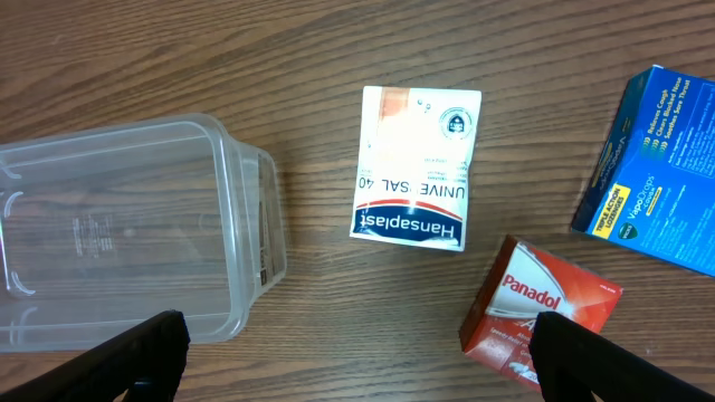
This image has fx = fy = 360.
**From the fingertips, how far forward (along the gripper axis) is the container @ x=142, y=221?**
21.7 centimeters along the approach axis.

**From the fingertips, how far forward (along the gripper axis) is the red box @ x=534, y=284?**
12.3 centimeters along the approach axis.

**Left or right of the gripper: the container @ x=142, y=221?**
Left for the container @ x=142, y=221.

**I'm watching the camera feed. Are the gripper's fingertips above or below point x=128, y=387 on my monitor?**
In the image, the gripper's fingertips are above point x=128, y=387.

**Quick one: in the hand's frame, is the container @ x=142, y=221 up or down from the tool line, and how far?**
Move the gripper 8.4 centimeters down.

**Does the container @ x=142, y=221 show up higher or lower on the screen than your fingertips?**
In the camera image, the container @ x=142, y=221 appears higher than the fingertips.

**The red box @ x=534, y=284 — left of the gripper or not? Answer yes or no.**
No

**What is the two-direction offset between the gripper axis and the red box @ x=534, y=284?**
Go 11.9 centimeters right and 7.9 centimeters down.

